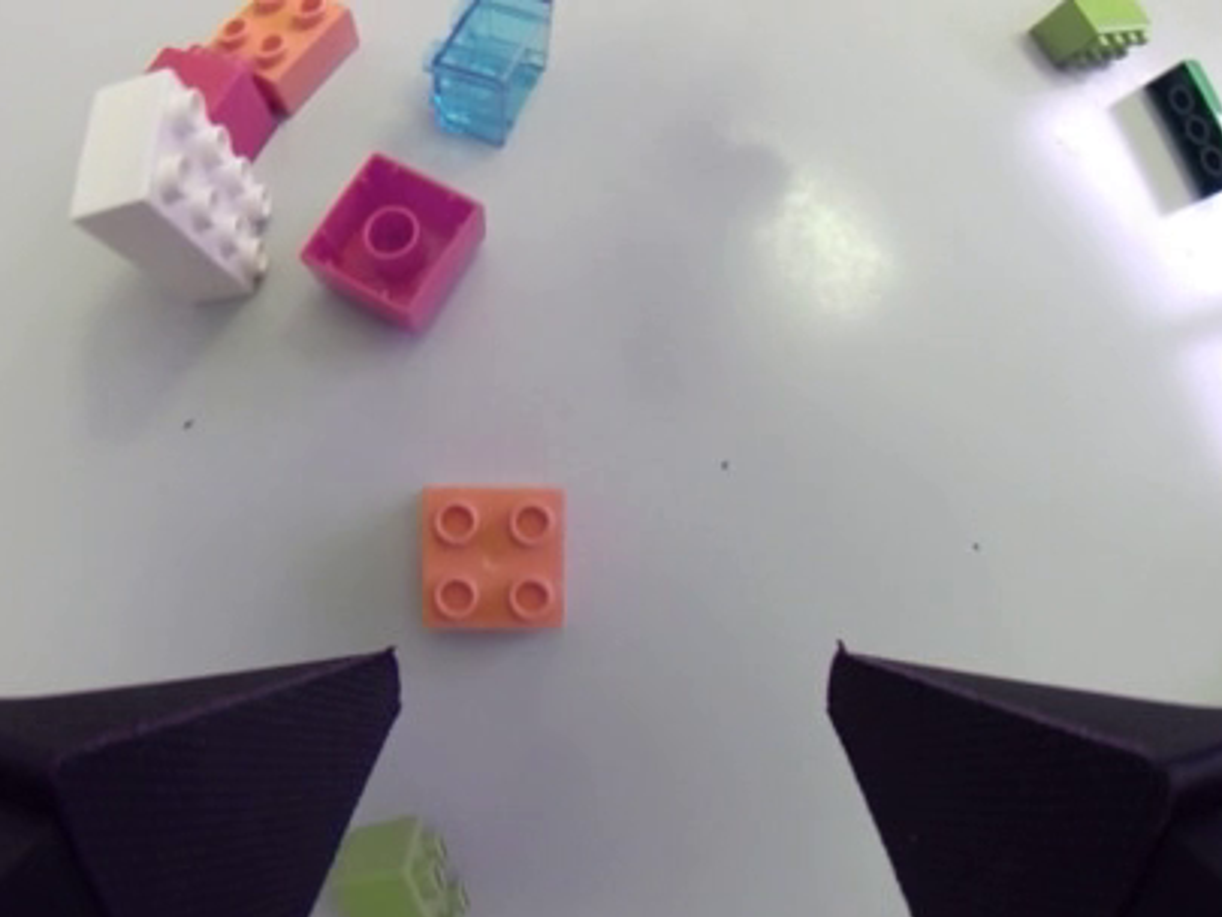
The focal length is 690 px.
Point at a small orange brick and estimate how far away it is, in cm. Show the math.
Location: (493, 559)
Edges: (420, 558), (565, 558)
Size in pixels = 565 − 420 = 145 px
True size ≈ 3.2 cm
Distance from the camera = focal length × true size / size in pixels = 690 × 3.2 / 145 = 15.2 cm
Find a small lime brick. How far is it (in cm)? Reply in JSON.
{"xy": [399, 900], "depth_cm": 12.8}
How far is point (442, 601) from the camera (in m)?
0.143
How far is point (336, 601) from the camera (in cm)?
16.0
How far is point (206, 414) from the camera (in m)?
0.156
